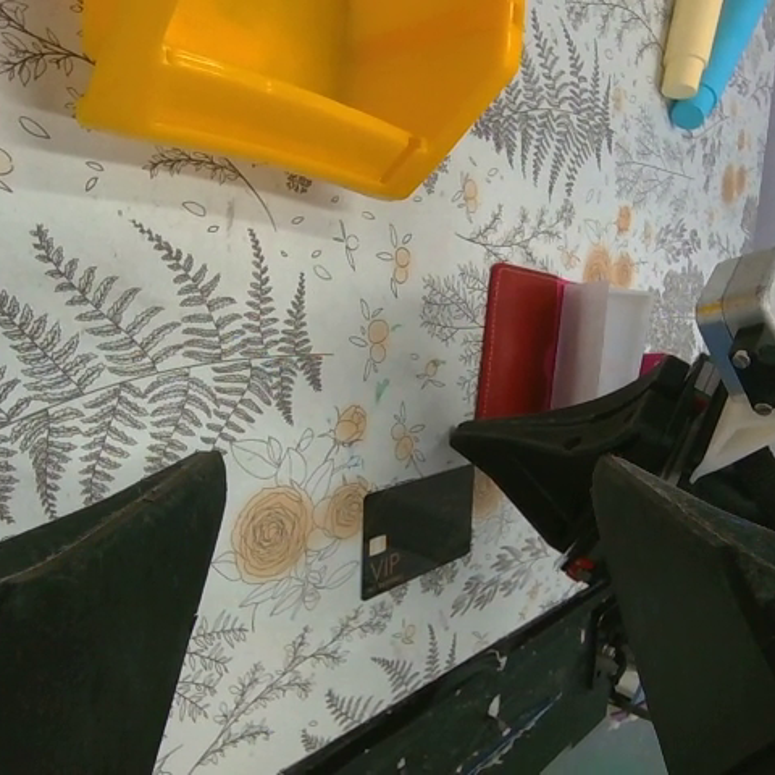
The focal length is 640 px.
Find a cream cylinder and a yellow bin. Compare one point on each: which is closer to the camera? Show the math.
Cream cylinder: pixel (683, 39), depth ≈ 45.4 cm
Yellow bin: pixel (186, 65), depth ≈ 15.9 cm
Depths: 15.9 < 45.4
Closer: yellow bin
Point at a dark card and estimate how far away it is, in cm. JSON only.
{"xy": [415, 520], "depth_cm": 32.5}
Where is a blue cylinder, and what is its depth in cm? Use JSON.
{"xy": [691, 112], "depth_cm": 47.8}
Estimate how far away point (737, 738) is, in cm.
8.5
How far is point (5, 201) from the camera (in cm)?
17.3
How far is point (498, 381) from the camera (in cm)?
35.7
